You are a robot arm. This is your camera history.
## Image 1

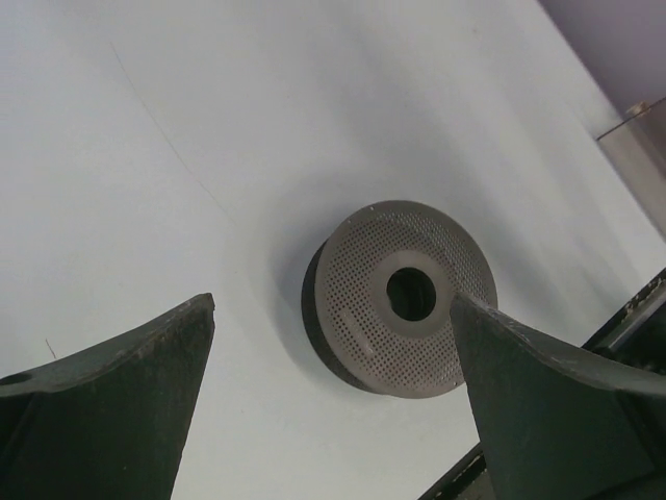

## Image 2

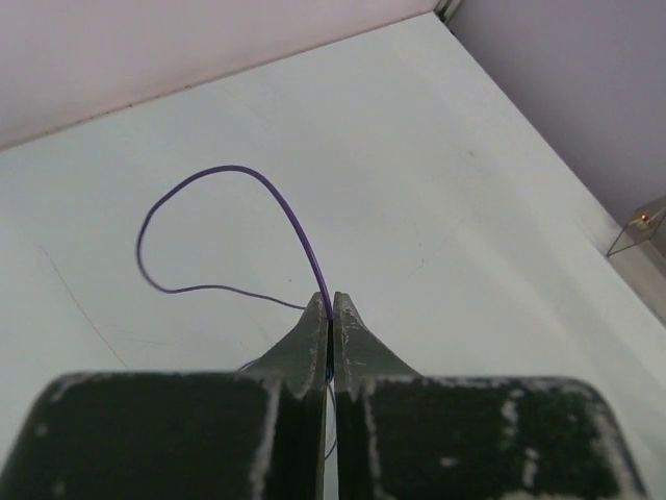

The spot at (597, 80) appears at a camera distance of 25.2 inches.
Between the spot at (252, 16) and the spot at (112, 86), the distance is 6.5 inches.
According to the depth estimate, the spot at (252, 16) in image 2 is 17.2 inches from the camera.
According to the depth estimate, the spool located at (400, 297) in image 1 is 18.6 inches from the camera.
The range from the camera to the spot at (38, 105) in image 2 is 13.8 inches.
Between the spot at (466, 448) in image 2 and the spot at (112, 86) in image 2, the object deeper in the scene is the spot at (112, 86) in image 2.
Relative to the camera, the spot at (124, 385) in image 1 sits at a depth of 3.4 inches.
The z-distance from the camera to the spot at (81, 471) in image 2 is 1.2 inches.
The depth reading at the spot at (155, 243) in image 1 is 16.0 inches.
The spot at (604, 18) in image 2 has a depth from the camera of 23.6 inches.
